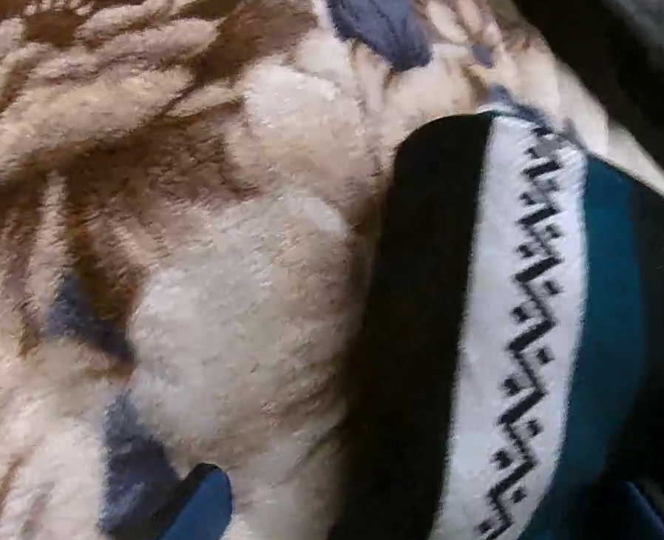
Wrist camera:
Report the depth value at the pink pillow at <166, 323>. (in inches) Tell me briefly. The camera can't see the pink pillow from here.
